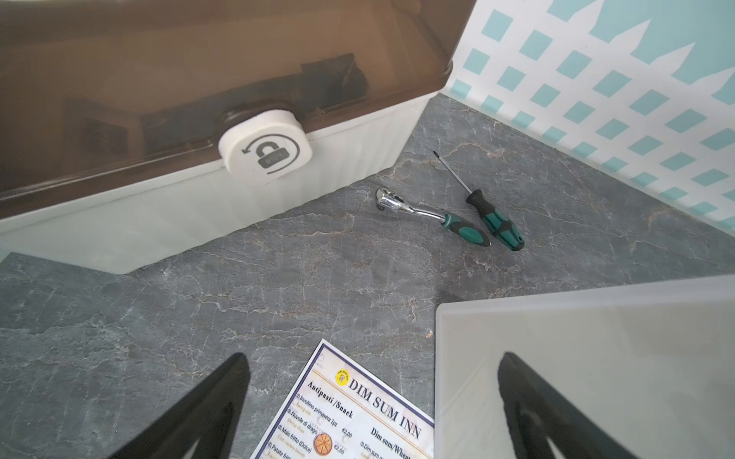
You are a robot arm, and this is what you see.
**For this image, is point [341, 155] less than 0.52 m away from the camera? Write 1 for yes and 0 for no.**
1

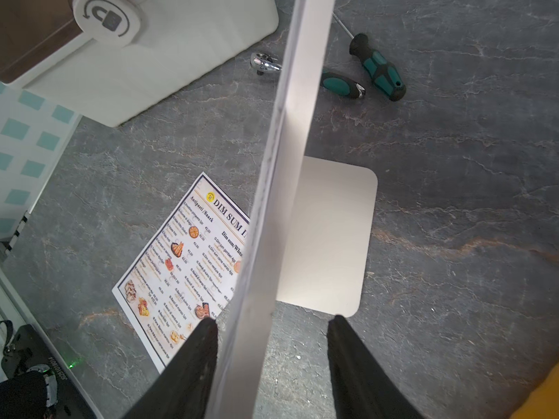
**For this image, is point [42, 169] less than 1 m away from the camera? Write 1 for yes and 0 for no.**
1

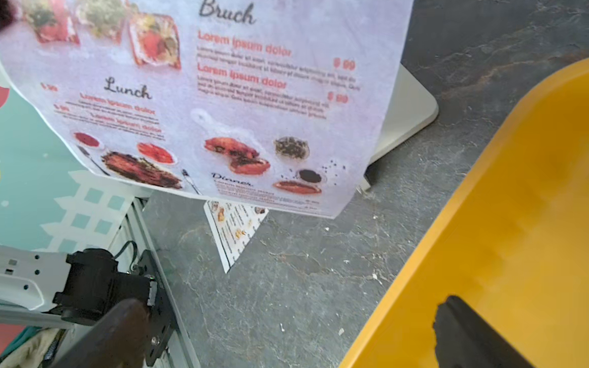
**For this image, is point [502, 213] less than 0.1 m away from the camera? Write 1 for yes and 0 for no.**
0

